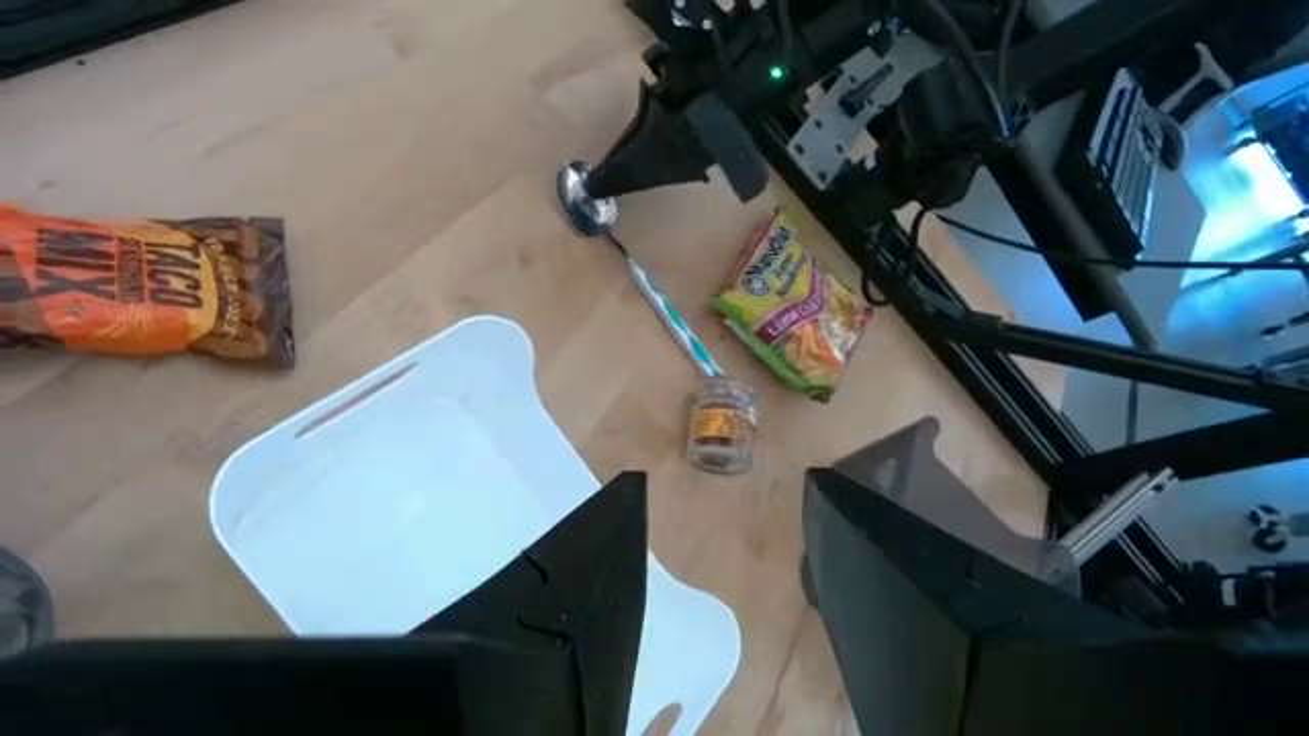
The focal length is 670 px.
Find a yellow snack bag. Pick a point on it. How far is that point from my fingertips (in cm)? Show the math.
Where the fingertips would meet: pixel (721, 490), depth ≈ 11.0 cm
Yellow snack bag: pixel (798, 315), depth ≈ 47.1 cm
Ahead = object depth - fingertip depth = 47.1 - 11.0 = 36.1 cm
Right of the fingertips ≈ 8.9 cm
Down from the fingertips ≈ -6.1 cm
Distance = sqrt(ahead^2 + right^2 + down^2) = sqrt(36.1^2 + 8.9^2 + (-6.1)^2) = 37.7 cm
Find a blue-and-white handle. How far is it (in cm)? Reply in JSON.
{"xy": [665, 309], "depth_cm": 44.8}
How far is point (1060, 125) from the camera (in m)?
0.84
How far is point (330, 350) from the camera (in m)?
0.32
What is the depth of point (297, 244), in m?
0.33
